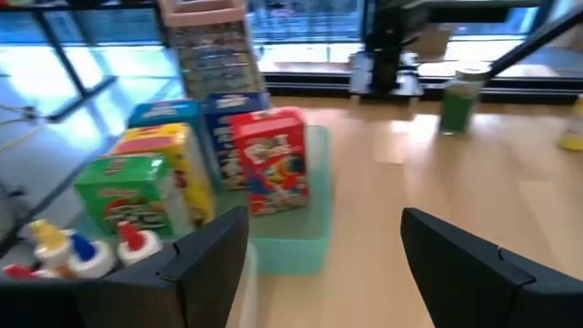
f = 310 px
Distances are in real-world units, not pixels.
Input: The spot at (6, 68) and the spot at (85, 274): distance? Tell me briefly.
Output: Straight line: 415.0 centimetres.
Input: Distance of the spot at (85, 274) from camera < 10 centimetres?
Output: nope
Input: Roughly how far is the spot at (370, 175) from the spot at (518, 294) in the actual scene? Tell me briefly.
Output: roughly 37.9 centimetres
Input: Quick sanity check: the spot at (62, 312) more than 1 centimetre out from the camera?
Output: yep
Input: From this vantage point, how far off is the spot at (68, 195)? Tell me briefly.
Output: 168.8 centimetres or so.
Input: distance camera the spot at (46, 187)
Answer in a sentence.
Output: I'd estimate 174.6 centimetres.
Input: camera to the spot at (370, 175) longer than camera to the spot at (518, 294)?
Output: yep
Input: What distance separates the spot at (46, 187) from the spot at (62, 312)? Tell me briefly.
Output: Around 219.2 centimetres, point to point.
